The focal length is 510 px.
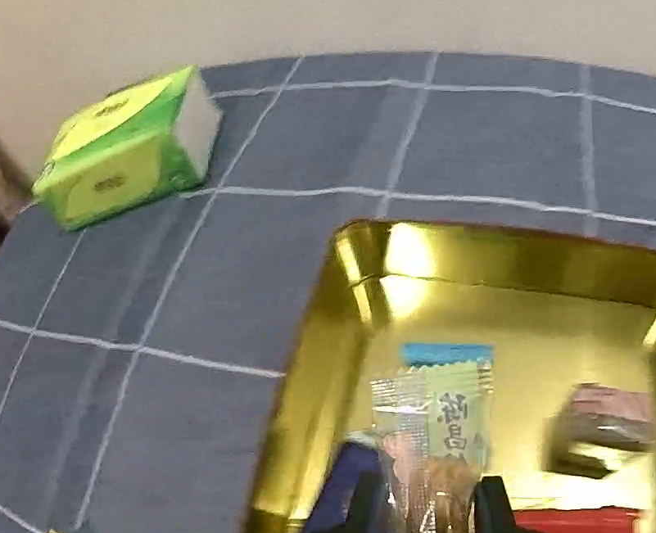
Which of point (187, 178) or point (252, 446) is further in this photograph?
point (187, 178)

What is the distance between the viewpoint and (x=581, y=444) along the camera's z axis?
15.6 centimetres

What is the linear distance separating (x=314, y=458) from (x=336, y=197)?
0.168 metres

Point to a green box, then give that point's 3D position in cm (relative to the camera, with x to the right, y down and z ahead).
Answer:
[126,158], at (-14.5, -8.0, 33.6)

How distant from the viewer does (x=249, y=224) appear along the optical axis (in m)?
0.326

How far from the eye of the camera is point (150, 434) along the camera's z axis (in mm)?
254

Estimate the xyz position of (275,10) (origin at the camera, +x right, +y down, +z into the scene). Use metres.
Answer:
(-0.058, -0.237, 0.422)

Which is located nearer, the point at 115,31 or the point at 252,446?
the point at 252,446

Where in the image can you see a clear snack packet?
[437,444]

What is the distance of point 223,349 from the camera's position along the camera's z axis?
273mm

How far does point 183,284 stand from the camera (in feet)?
1.019

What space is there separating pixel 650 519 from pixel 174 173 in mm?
359

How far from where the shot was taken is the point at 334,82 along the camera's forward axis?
0.407 meters

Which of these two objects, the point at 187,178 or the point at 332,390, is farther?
the point at 187,178

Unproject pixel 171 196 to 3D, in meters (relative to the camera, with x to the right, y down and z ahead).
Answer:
(-0.120, -0.055, 0.370)

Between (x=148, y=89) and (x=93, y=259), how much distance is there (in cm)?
13.4

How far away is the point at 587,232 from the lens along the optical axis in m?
0.260

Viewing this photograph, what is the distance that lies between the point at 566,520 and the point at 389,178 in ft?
0.764

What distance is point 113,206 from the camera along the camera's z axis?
1.208 ft
